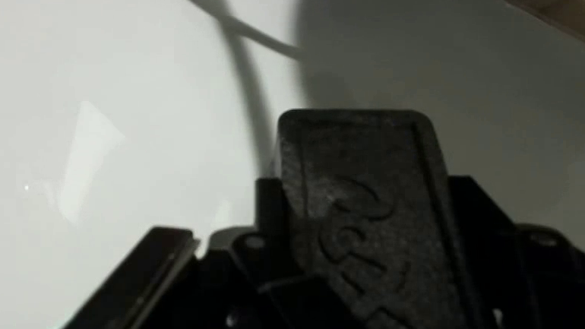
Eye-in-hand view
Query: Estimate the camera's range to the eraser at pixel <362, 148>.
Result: Roughly 16.1 cm
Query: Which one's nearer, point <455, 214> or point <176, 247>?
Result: Point <176, 247>
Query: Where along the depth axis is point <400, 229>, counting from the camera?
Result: Roughly 14.6 cm
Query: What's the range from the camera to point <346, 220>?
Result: Roughly 14.6 cm
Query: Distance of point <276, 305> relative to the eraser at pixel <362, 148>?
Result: Roughly 7.6 cm
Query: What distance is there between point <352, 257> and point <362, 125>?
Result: Roughly 4.4 cm
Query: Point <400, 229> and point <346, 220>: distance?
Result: Roughly 1.4 cm
